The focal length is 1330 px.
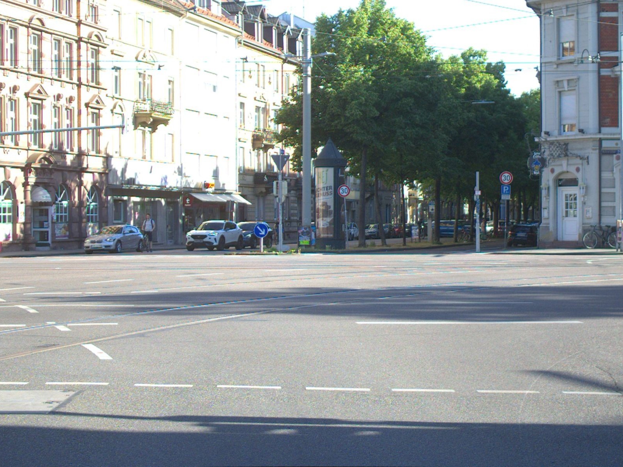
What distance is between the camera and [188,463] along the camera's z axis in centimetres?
781

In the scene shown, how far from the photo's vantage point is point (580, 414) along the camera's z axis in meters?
9.95

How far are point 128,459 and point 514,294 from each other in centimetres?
1518

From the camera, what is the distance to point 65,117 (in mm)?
70803

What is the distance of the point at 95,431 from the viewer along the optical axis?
8.71m

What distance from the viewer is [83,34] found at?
72402 mm

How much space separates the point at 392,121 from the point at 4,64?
20727 millimetres

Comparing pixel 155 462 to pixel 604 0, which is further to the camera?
pixel 604 0

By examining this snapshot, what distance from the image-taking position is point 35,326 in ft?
53.4

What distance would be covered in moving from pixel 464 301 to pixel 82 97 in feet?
179

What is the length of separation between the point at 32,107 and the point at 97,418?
5988 centimetres

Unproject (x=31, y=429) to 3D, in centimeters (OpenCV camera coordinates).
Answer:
(-182, 127, 866)

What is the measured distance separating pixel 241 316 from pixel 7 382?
6740 millimetres

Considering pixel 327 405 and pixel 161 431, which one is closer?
pixel 161 431

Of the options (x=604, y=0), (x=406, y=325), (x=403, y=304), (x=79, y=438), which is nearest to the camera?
(x=79, y=438)

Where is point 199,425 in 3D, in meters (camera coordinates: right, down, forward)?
(-0.76, 1.29, 9.03)

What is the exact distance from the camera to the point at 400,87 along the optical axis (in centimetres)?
6900

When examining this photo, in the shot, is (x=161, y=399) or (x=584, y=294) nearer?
(x=161, y=399)

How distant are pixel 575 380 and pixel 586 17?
160 ft

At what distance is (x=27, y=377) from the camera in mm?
11326

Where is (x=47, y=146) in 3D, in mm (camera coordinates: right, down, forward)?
(-13562, -4440, 68394)

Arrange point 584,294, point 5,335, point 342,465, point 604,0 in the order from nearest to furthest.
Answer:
point 342,465
point 5,335
point 584,294
point 604,0

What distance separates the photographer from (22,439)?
27.3ft
